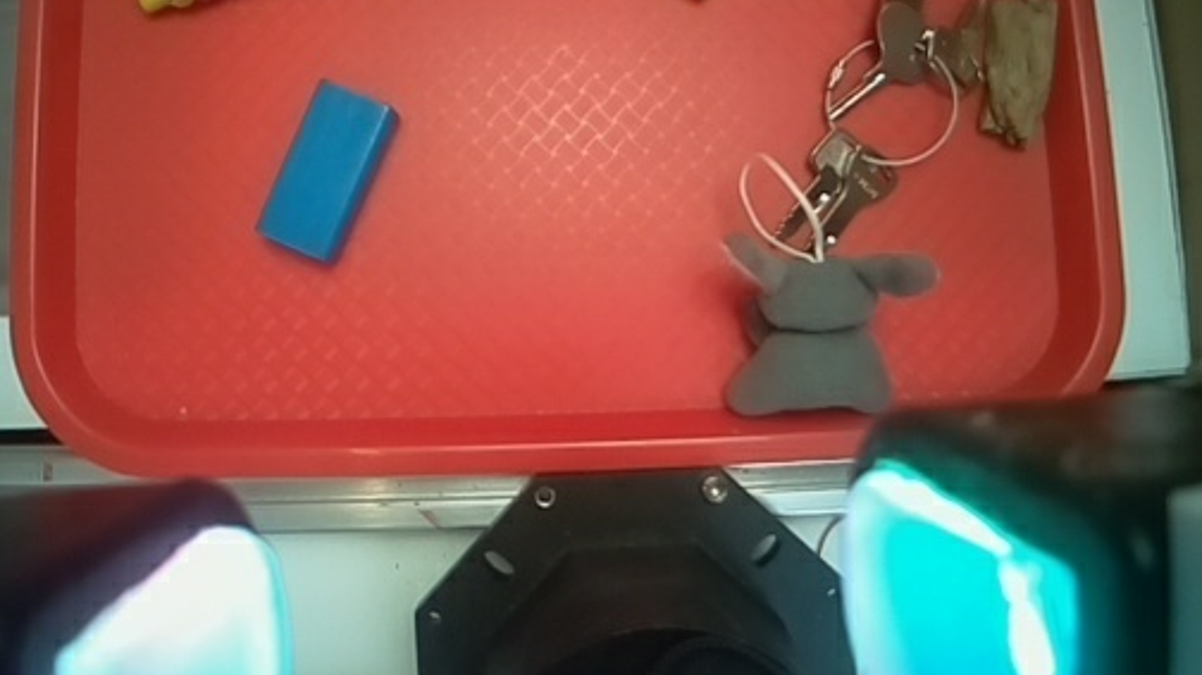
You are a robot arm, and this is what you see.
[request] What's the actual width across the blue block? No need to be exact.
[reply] Measured across, the blue block comes to 3 centimeters.
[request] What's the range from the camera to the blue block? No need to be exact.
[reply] The image puts the blue block at a depth of 28 centimeters.
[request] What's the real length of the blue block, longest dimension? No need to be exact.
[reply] Measured end to end, the blue block is approximately 6 centimeters.
